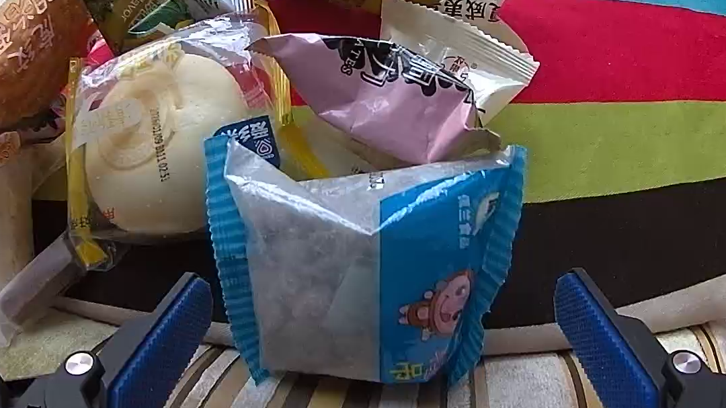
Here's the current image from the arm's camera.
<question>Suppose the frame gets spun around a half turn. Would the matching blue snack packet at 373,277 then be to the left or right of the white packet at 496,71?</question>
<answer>Right</answer>
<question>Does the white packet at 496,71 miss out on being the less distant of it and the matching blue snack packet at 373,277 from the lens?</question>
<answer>Yes</answer>
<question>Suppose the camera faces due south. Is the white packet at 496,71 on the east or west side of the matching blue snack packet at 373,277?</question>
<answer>West</answer>
